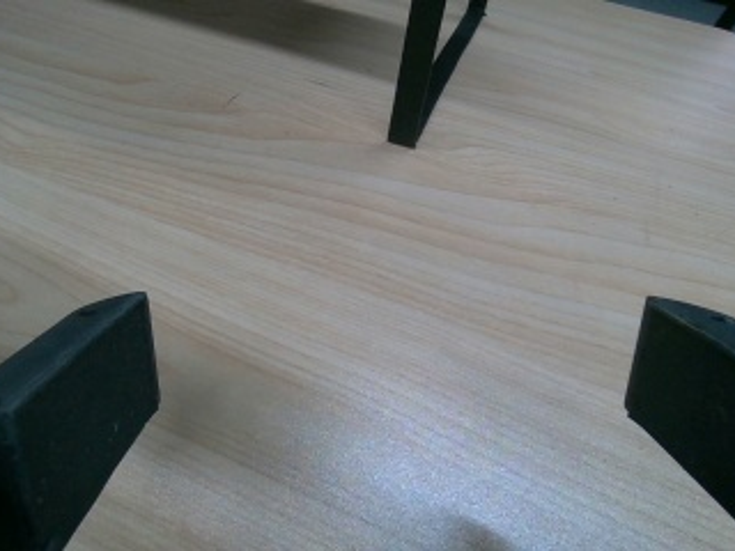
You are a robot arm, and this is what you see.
Which of point (65,235) or point (244,480) is the shorter distance from the camera? -> point (244,480)
What distance separates point (515,214) from the camera? In centimetres, please. A rough figure will do. Just the number. -> 17
State how much farther from the camera point (115,92) is than point (345,464). In centimetres, please. A rough figure will do. Just the number. -> 8
distance camera point (212,513)
In centimetres, please. A rough figure will do. Just the number. -> 9
What depth does the camera see point (469,409) at? In centimetres, please. A rough figure will do. Just the number. -> 12
